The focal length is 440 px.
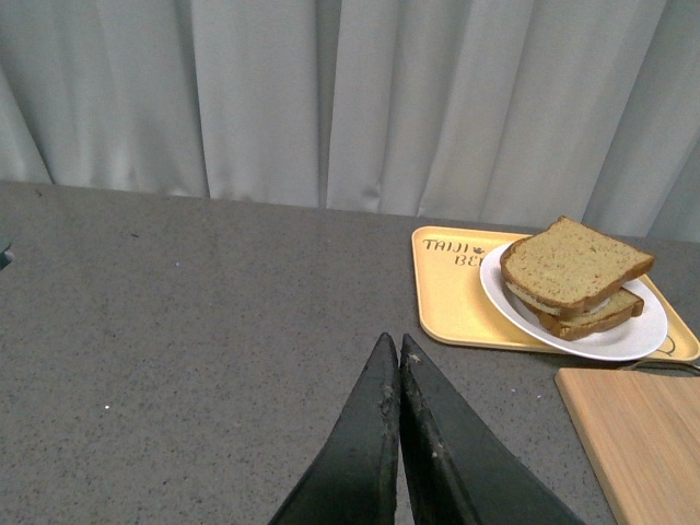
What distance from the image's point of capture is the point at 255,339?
17.97 inches

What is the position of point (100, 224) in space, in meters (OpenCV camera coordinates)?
(-0.356, -0.063, 0.620)

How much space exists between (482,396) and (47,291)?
49.2cm

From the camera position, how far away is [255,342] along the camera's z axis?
452 mm

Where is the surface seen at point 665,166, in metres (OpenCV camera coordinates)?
(0.453, -0.147, 0.620)

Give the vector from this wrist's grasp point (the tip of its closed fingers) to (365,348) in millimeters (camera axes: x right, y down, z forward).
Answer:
(8, 61, 355)

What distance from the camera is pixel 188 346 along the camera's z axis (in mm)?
442

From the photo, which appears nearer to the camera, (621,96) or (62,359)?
(62,359)

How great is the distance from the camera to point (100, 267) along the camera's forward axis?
0.540 meters

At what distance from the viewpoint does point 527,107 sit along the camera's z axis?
583mm

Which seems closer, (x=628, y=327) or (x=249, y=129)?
(x=628, y=327)

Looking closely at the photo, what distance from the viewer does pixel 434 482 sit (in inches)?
2.70

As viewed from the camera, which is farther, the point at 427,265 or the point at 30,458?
the point at 427,265

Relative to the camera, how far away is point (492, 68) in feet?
1.768

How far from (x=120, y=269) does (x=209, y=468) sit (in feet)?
1.006

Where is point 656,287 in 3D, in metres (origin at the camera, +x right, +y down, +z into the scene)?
(0.417, 0.025, 0.587)

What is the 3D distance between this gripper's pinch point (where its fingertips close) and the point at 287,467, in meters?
0.284

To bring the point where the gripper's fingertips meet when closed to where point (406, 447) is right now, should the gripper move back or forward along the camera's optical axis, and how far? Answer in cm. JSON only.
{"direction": "back", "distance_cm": 1.7}

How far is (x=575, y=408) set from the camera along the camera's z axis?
39.9cm

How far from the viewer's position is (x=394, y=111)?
59.6 centimetres

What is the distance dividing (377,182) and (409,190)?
51 millimetres

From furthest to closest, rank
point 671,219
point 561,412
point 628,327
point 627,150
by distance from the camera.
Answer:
point 671,219 > point 627,150 > point 628,327 > point 561,412

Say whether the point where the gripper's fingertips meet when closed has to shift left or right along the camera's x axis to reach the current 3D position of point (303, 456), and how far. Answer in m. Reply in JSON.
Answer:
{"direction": "left", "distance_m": 0.046}

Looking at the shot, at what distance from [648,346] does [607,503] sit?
0.183 metres

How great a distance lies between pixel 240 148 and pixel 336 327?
0.330m

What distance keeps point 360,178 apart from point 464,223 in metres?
0.177

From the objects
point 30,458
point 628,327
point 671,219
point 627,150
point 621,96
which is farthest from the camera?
point 671,219
